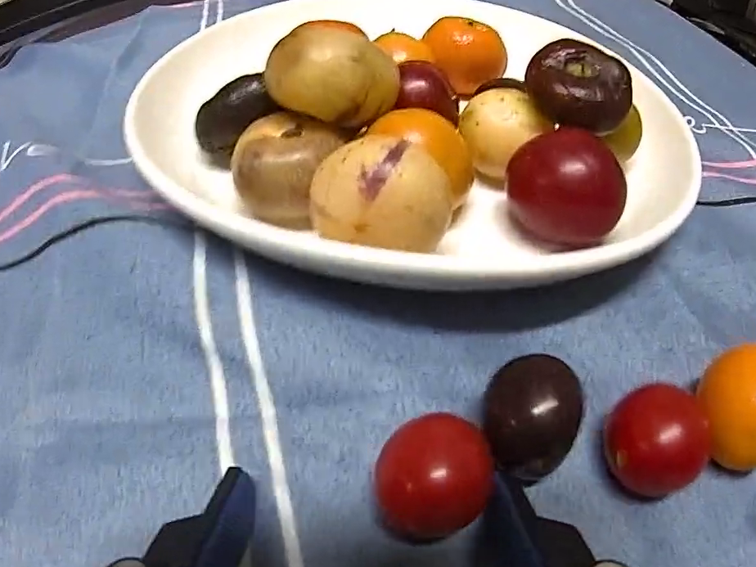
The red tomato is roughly 2.7 centimetres across.
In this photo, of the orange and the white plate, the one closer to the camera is the orange.
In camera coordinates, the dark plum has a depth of 11.0 centimetres.
